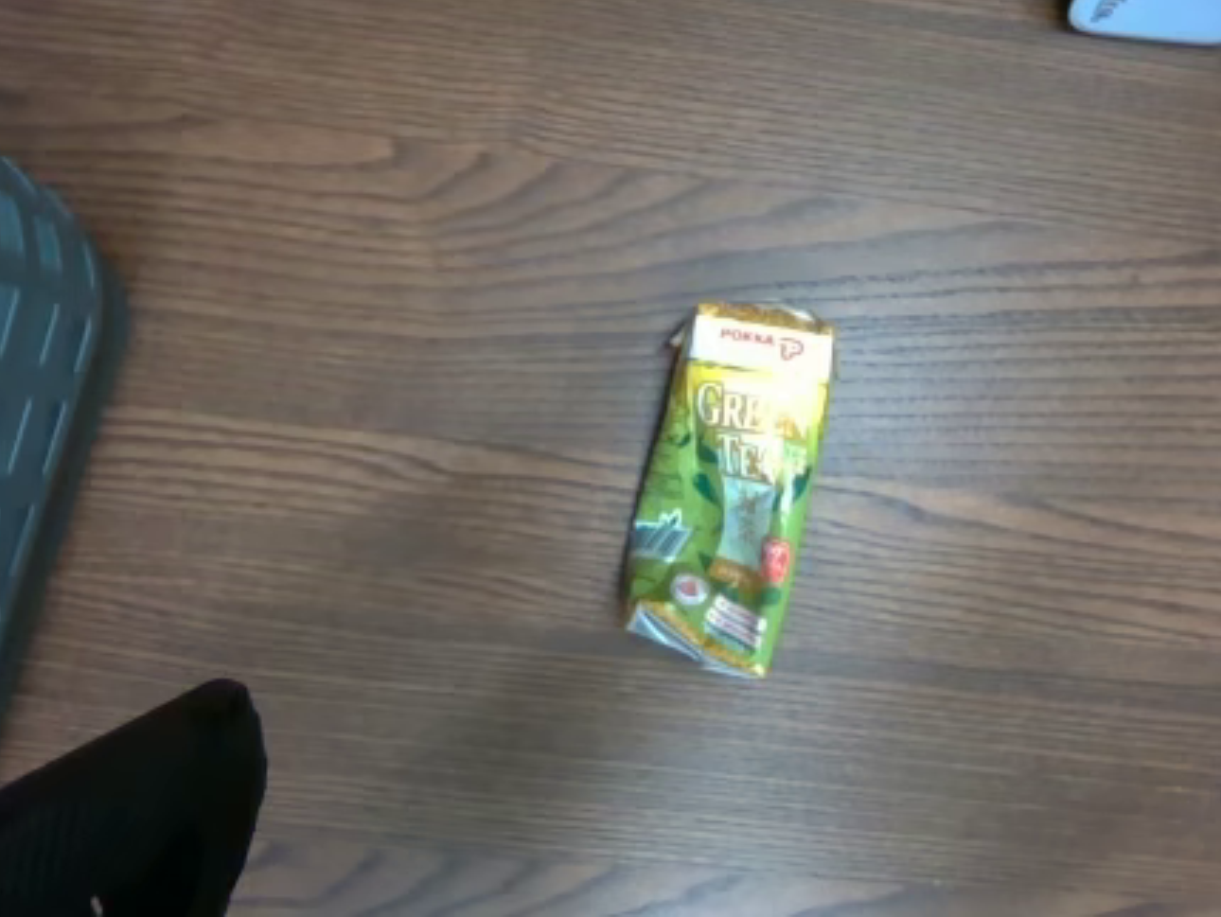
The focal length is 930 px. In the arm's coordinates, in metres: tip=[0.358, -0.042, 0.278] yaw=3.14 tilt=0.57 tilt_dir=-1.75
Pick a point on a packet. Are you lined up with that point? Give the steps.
Packet: at (731, 475)
Where the gripper would land: (653, 568)
Error right in the picture ≈ 0.027 m
Error up in the picture ≈ 0.035 m
Picture right, in the arm's axes = (cos(yaw), sin(yaw)) = (cos(3.14), sin(3.14)) = (-1.000, 0.002)
Picture up, in the arm's axes = (-sin(yaw), cos(yaw)) = (-0.002, -1.000)
Move = error right × picture right + error up × picture up = 0.027 × (-1.000, 0.002) + 0.035 × (-0.002, -1.000) = (-0.027, -0.035) m
Target = tip + move = (0.358, -0.042) + (-0.027, -0.035) = (0.331, -0.077) m
Distance to move = √((-0.027)² + (-0.035)²) = 0.044 m
Lined up (within 0.02 m)? 0.044 ≥ 0.02, so no
